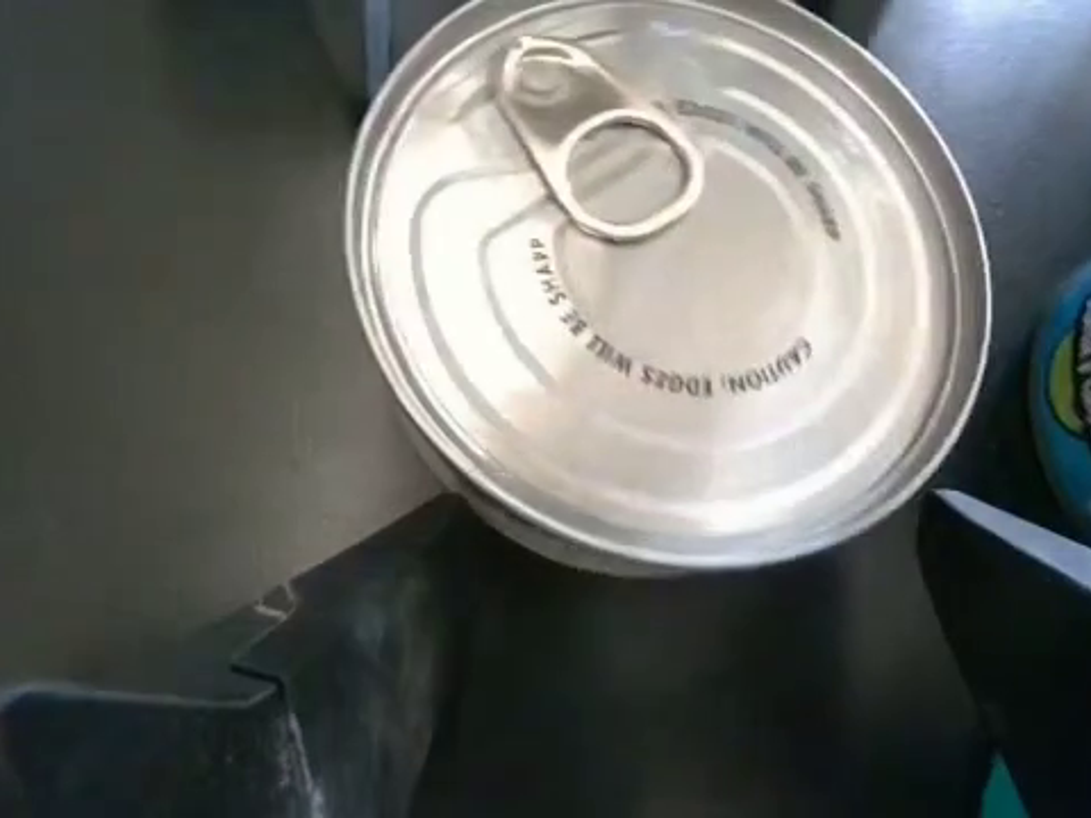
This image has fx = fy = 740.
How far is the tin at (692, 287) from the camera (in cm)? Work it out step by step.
Physical size ≈ 8.2 cm
Endpoints: (355, 287), (987, 287)
Apparent size = 987 − 355 = 632 px
Distance = focal length × physical size / apparent size = 740 × 8.2 / 632 = 9.6 cm
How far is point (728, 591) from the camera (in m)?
0.12
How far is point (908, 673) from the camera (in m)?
0.12
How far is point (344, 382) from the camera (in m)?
0.11
